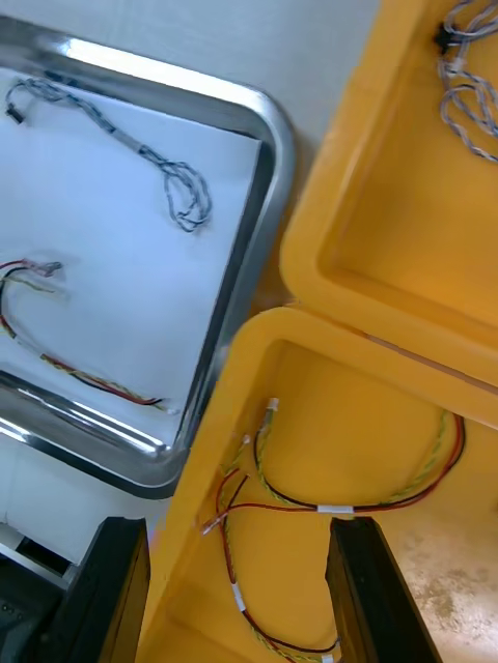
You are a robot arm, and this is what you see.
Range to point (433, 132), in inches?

Estimated at 8.4 in.

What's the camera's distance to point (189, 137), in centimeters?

Close to 24.2 cm.

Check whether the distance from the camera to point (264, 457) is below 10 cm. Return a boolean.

false

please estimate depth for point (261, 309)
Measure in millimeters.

253 mm or so.

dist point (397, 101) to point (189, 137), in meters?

Best guess: 0.117 m.

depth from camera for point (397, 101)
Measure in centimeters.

Close to 21.4 cm.

